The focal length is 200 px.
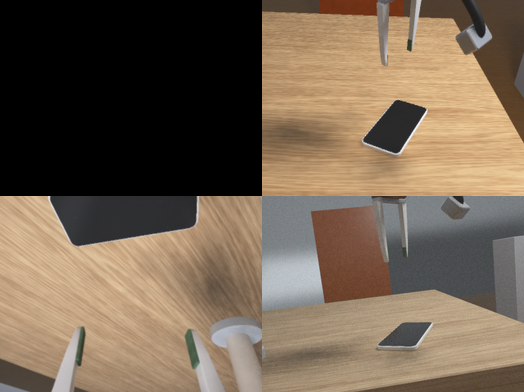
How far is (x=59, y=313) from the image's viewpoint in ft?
1.352

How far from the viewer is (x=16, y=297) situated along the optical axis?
0.376 m

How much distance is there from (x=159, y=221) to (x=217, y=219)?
0.067 meters

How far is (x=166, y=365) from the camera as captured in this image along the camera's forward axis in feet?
1.951

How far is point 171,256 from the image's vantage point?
28.5 cm

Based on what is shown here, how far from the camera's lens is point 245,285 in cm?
32.4

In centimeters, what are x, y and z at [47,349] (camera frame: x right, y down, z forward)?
(-23.4, 15.3, 55.8)

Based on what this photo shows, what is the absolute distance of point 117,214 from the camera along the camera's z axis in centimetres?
22.9

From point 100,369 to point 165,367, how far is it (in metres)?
0.204

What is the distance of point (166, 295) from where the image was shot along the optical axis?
1.154 feet

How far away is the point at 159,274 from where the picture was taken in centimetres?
31.3

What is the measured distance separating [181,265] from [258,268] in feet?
0.340

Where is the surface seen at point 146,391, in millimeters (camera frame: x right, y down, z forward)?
(58, 369, 801)

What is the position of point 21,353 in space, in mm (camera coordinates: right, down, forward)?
(-330, 180, 597)

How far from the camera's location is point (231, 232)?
9.96 inches
